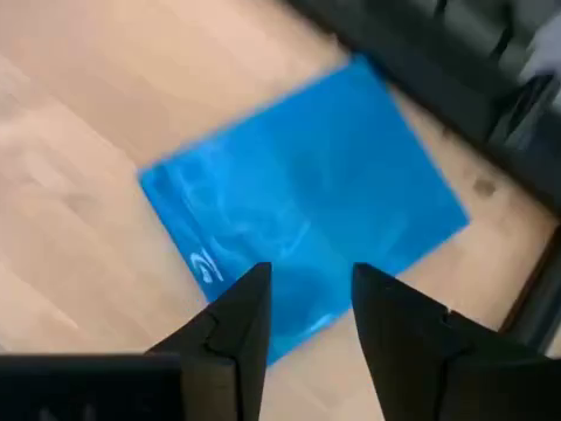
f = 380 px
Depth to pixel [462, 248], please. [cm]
Somewhere near 26.3 centimetres.

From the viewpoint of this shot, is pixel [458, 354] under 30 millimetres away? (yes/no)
no

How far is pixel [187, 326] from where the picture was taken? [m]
Looks like 0.068 metres.

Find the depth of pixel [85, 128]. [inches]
Approximately 9.4 inches.

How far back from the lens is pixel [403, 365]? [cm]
Looks like 7.4 centimetres.

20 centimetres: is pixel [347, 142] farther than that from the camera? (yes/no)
yes

